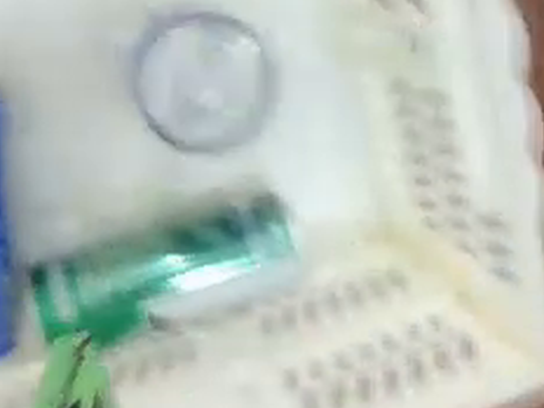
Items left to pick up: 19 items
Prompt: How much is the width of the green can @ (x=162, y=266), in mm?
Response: 46

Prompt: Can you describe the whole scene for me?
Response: The view is blurry and shows a shiny green cylinder lying on its side, with a clear round object above it. They are on a pale, whitish surface with rows of dark marks near its edges. A bit of something blue shows at the left edge, and a light green tip pokes in at the lower left.

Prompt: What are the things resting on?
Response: A pale, whitish surface with patterned edges

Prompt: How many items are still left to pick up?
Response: There are 19 items left to pick up.

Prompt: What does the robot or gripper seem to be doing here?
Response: It seems to be reaching for or handling one of the items in front of it.

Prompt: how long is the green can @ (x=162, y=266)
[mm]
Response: 127

